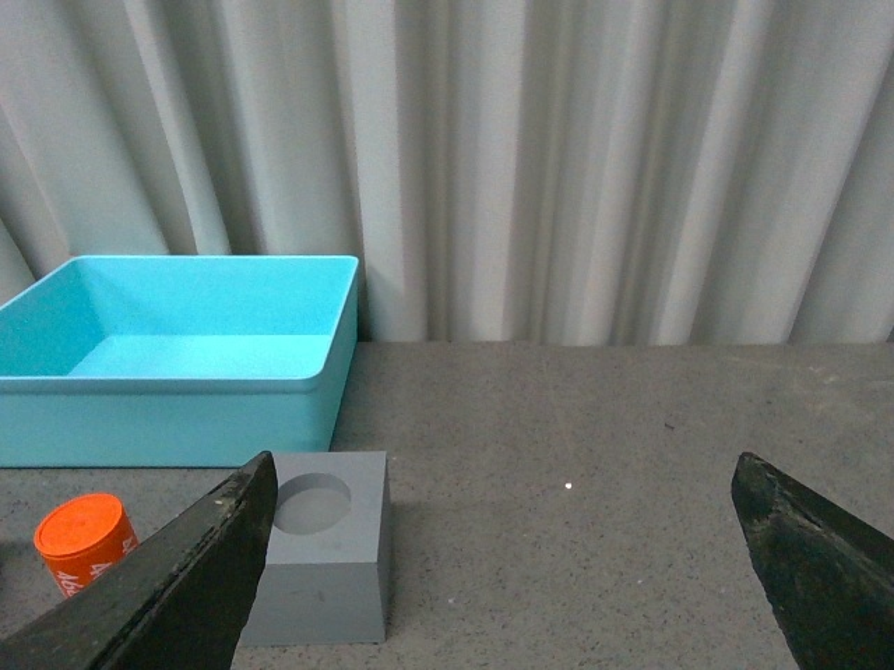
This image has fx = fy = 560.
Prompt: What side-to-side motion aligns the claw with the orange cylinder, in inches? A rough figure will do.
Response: 8 left

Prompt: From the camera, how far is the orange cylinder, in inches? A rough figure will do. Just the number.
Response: 11

